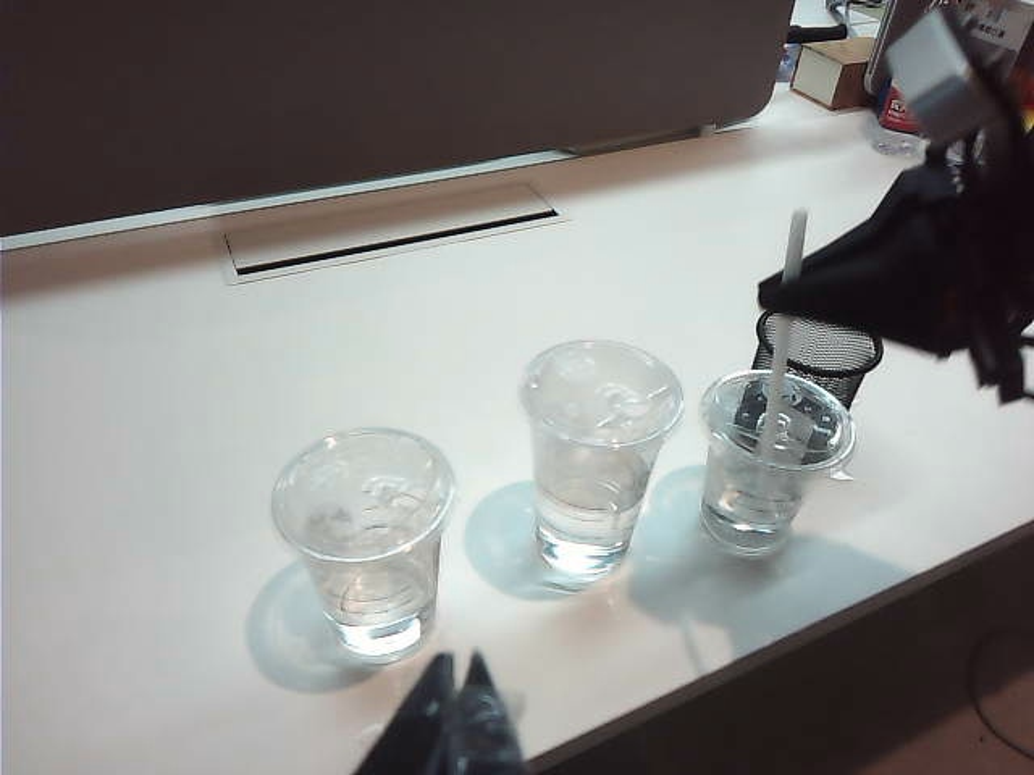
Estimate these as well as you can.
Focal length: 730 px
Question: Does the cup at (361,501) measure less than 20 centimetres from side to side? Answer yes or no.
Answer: Yes.

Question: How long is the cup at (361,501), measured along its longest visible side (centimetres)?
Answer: 13.2 centimetres.

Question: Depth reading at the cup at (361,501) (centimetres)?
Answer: 38.8 centimetres.

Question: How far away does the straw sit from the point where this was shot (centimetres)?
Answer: 36.7 centimetres.

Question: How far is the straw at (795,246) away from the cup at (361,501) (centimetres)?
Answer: 25.8 centimetres.

